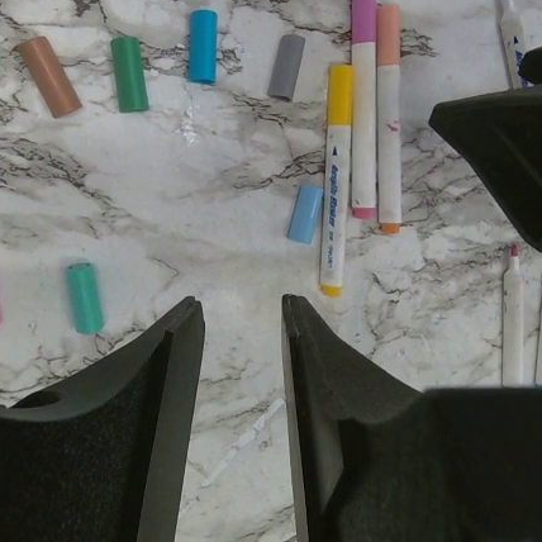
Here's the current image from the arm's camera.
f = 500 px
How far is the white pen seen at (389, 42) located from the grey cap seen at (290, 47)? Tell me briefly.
Roughly 5.8 cm in a straight line.
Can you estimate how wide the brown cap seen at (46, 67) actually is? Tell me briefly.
Something like 1.2 cm.
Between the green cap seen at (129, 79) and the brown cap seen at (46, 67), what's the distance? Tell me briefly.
I get 3.3 cm.
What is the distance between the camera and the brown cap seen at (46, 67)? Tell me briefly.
Depth: 19.5 cm.
